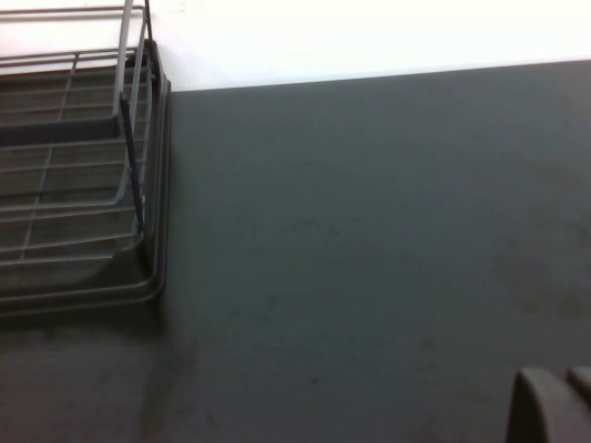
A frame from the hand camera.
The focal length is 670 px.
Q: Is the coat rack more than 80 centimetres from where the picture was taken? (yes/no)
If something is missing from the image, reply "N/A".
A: N/A
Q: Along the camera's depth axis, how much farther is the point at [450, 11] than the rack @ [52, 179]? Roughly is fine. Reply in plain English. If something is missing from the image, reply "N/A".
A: I'd say 13 centimetres.
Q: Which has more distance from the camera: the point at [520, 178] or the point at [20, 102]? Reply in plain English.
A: The point at [20, 102], I'd say.
